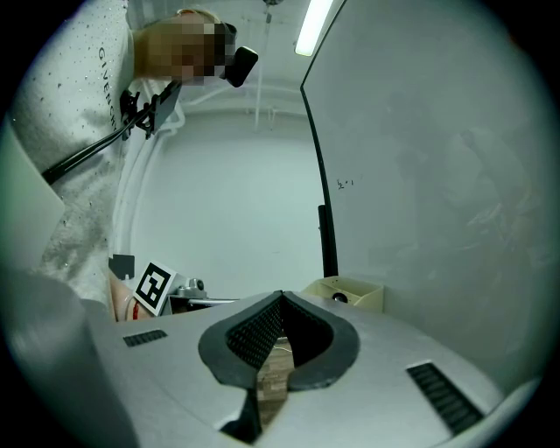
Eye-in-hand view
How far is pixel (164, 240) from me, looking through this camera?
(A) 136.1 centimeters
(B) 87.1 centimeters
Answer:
(A)
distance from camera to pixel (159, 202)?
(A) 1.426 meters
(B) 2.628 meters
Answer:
(A)
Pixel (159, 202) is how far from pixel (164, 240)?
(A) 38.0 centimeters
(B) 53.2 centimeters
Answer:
(B)
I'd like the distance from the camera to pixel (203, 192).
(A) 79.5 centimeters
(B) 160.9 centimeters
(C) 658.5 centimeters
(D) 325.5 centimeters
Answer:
(B)
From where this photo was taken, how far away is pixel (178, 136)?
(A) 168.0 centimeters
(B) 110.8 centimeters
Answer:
(A)
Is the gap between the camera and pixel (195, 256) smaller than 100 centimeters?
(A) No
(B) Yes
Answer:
(A)
